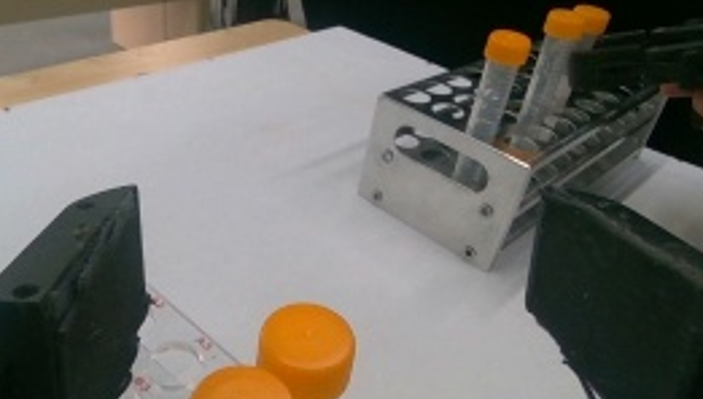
Prompt: How far off is the spot at [208, 141] from the spot at [550, 394] (cm)? Tell me briefly.
Response: Between the spot at [550, 394] and the spot at [208, 141], the distance is 27.9 centimetres.

Prompt: Range to the spot at [383, 14] (cm)? Tell me briefly.
Response: The distance between the lens and the spot at [383, 14] is 142.1 centimetres.

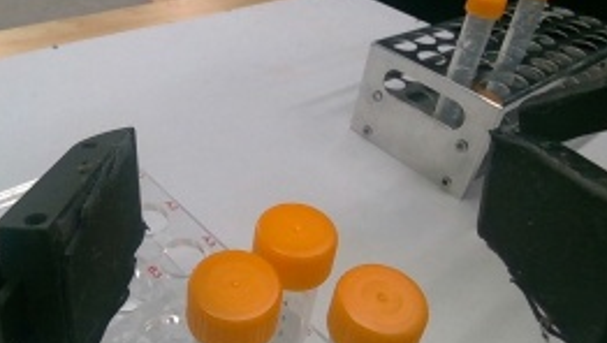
Prompt: How far off is the spot at [177, 163] from the spot at [68, 320] (cm)? Tell me briefly.
Response: Between the spot at [68, 320] and the spot at [177, 163], the distance is 26.4 centimetres.

Prompt: Range to the spot at [209, 70] (cm)? Tell me briefly.
Response: The distance between the lens and the spot at [209, 70] is 43.9 centimetres.

